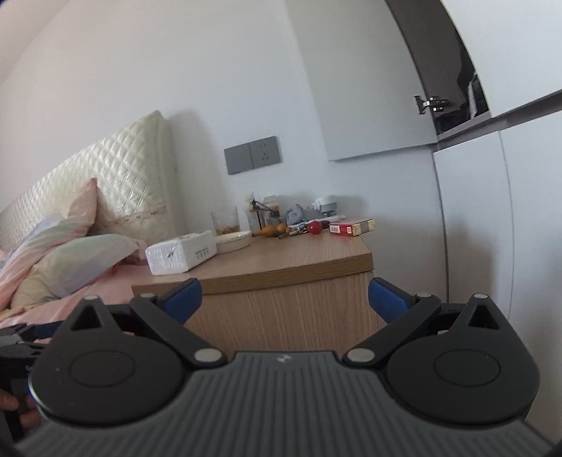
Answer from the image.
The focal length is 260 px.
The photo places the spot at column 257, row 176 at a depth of 79.8 centimeters.
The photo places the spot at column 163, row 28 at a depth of 79.2 centimeters.
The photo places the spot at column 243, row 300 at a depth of 36.6 centimeters.
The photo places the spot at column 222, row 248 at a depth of 56.0 centimeters.
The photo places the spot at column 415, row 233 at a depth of 73.7 centimeters.
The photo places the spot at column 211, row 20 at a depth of 76.2 centimeters.
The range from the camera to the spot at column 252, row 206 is 72.6 centimeters.
